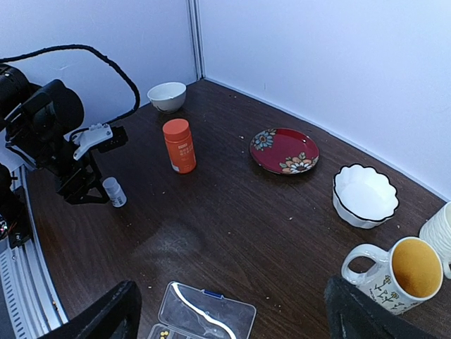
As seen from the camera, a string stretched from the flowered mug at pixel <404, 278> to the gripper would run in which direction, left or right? Left
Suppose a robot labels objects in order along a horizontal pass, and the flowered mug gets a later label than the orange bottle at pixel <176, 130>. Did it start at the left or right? Left
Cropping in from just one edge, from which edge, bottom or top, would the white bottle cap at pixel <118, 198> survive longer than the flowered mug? Bottom
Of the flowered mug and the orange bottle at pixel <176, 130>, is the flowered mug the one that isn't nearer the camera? No
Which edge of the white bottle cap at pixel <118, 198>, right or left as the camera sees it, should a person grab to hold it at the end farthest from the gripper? Left
